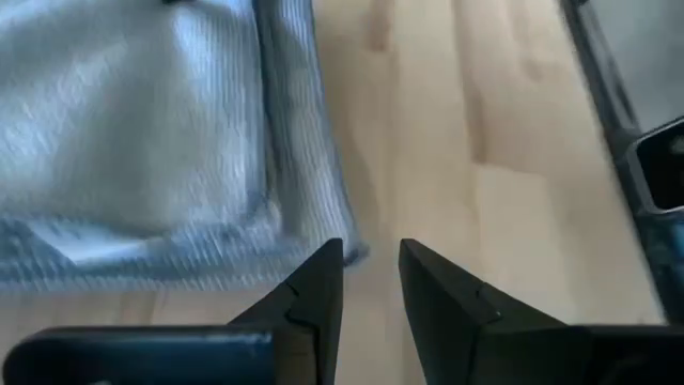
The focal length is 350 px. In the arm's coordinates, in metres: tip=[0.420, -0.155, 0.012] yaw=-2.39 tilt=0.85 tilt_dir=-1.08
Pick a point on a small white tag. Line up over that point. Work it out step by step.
Small white tag: at (89, 245)
Going straight down, the gripper lands at: (355, 273)
Offset right in the image ≈ -0.087 m
Offset up in the image ≈ 0.002 m
Image right, in the arm's axes = (cos(yaw), sin(yaw)) = (cos(-2.39), sin(-2.39)) = (-0.731, -0.683)
Image up, in the arm's axes = (-sin(yaw), cos(yaw)) = (0.683, -0.731)
Move = offset right * image right + offset up * image up = -0.087 * (-0.731, -0.683) + 0.002 * (0.683, -0.731) = (0.065, 0.058) m
New position = tip + move = (0.420, -0.155) + (0.065, 0.058) = (0.485, -0.097) m
Length of the move = sqrt(0.065^2 + 0.058^2) = 0.087 m
Lined up before moving (within 0.02 m)? 0.087 >= 0.02, so no
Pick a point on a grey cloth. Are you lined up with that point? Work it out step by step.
Grey cloth: at (172, 186)
Going straight down, the gripper lands at: (355, 273)
Offset right in the image ≈ -0.067 m
Offset up in the image ≈ 0.025 m
Image right, in the arm's axes = (cos(yaw), sin(yaw)) = (cos(-2.39), sin(-2.39)) = (-0.731, -0.683)
Image up, in the arm's axes = (-sin(yaw), cos(yaw)) = (0.683, -0.731)
Move = offset right * image right + offset up * image up = -0.067 * (-0.731, -0.683) + 0.025 * (0.683, -0.731) = (0.066, 0.027) m
New position = tip + move = (0.420, -0.155) + (0.066, 0.027) = (0.486, -0.128) m
Length of the move = sqrt(0.066^2 + 0.027^2) = 0.071 m
Lined up (within 0.02 m)? 0.071 >= 0.02, so no
